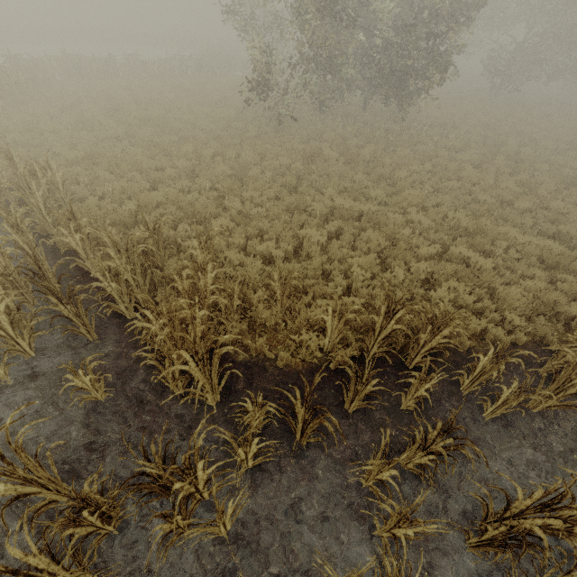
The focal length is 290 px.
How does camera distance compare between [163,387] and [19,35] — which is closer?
[163,387]

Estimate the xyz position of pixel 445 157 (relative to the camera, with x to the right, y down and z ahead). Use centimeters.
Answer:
(777, -648, 1425)

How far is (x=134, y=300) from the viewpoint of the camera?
6.17 metres

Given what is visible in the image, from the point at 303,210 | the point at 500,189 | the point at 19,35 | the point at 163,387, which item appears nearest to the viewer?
the point at 163,387

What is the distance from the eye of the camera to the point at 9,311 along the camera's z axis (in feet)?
16.9

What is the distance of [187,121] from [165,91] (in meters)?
8.09

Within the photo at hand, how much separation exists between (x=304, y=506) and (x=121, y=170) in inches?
459

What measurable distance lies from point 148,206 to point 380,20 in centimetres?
1487

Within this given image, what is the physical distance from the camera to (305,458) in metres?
4.47

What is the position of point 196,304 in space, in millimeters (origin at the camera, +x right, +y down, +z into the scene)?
(-1426, 246, 4496)

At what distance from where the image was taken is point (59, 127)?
13.6 m

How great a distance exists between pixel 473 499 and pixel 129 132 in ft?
58.0

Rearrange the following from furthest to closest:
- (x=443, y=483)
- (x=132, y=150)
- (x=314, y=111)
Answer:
(x=314, y=111)
(x=132, y=150)
(x=443, y=483)

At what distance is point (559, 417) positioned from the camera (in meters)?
5.22

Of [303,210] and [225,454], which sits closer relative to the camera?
[225,454]

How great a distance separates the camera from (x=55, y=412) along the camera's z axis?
4750 millimetres

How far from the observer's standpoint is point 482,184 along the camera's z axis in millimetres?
11812

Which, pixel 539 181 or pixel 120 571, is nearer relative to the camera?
pixel 120 571

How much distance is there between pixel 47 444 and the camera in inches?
173

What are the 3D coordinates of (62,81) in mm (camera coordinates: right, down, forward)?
(-16892, -15476, 21578)

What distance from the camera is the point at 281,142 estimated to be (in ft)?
46.4

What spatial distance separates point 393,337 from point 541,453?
3059 millimetres
